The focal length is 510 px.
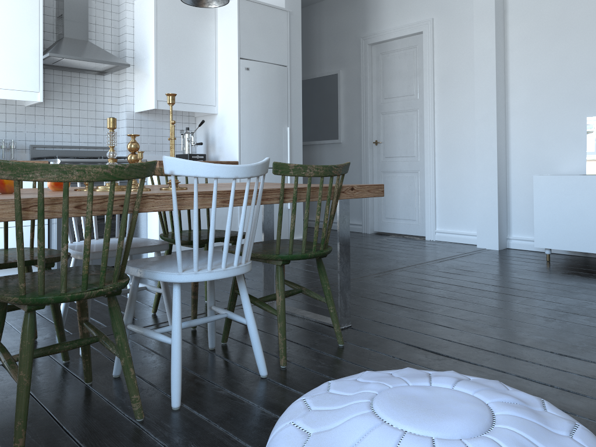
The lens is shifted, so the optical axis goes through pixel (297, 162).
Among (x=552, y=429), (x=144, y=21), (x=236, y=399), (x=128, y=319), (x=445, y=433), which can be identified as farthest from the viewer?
(x=144, y=21)

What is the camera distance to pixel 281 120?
493cm

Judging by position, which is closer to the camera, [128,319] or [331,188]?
[128,319]

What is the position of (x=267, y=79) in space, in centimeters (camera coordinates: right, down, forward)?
(-29, -78, 481)

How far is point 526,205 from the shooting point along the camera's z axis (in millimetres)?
4959

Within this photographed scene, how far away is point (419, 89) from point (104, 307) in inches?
166

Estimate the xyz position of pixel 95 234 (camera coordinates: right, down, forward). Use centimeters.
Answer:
(-105, 38, 266)

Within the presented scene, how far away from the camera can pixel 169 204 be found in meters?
1.75

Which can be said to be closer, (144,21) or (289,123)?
(144,21)

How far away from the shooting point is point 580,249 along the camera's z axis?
13.4 feet

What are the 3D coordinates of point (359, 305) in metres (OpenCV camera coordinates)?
(0.36, 0.83, 2.98)

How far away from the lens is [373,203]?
639 cm

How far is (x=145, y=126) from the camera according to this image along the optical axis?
15.6ft

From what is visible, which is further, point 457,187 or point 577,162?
point 457,187

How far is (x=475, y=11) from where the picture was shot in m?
5.14

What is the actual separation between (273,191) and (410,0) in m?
4.58

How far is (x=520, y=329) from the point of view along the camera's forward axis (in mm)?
2518

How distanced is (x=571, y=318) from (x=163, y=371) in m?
2.07

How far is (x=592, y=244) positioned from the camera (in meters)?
4.02

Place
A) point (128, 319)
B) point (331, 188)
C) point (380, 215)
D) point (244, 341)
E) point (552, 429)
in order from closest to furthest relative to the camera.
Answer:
point (552, 429), point (128, 319), point (331, 188), point (244, 341), point (380, 215)

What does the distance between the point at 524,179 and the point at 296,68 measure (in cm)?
249

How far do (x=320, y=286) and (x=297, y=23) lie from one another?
286 cm

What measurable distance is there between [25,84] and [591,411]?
13.0ft
